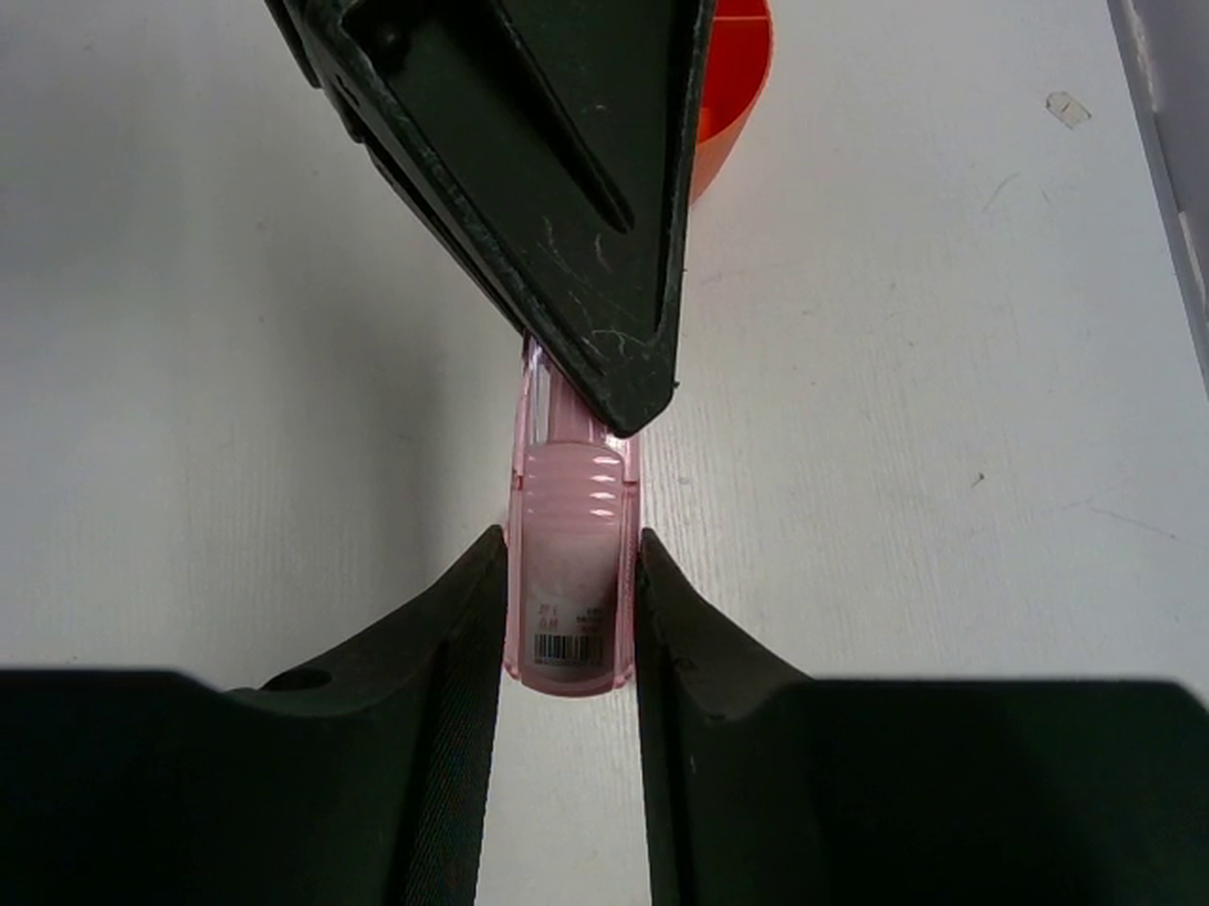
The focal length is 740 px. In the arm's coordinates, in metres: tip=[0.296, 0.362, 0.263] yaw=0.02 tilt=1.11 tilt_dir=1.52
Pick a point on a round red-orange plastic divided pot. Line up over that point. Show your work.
Round red-orange plastic divided pot: pixel (741, 46)
Where the gripper would land: (573, 546)
Offset right in the picture: about 0.095 m
Offset up in the picture: about 0.267 m
Picture right, in the arm's axes = (cos(yaw), sin(yaw)) = (cos(0.02), sin(0.02)) = (1.000, 0.020)
Picture up, in the arm's axes = (-sin(yaw), cos(yaw)) = (-0.020, 1.000)
Move = offset right * picture right + offset up * picture up = 0.095 * (1.000, 0.020) + 0.267 * (-0.020, 1.000) = (0.090, 0.269) m
Goal = tip + move = (0.296, 0.362) + (0.090, 0.269) = (0.386, 0.631) m
Distance to move = sqrt(0.090^2 + 0.269^2) = 0.284 m
Lined up before the move (within 0.02 m)? 0.284 >= 0.02, so no
